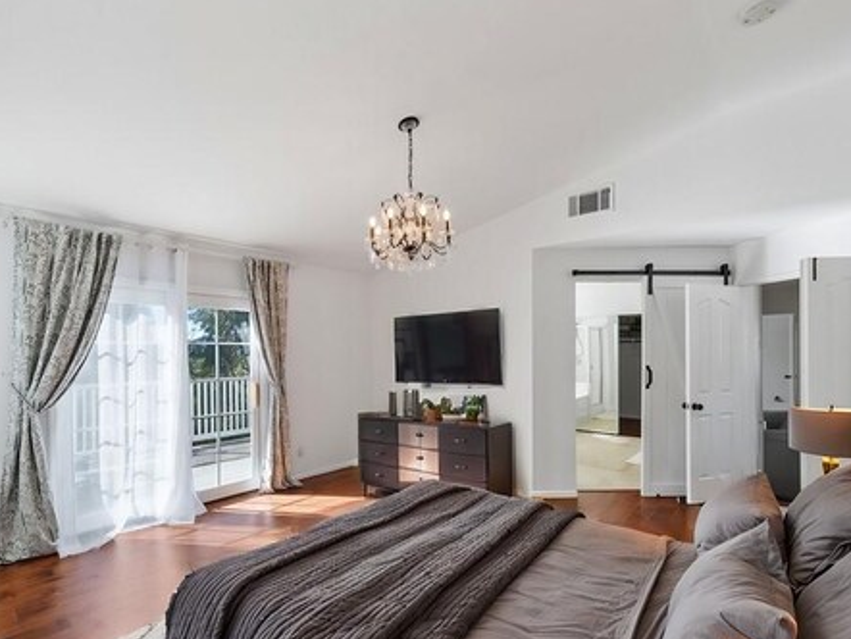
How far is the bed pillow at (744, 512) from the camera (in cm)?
197.4
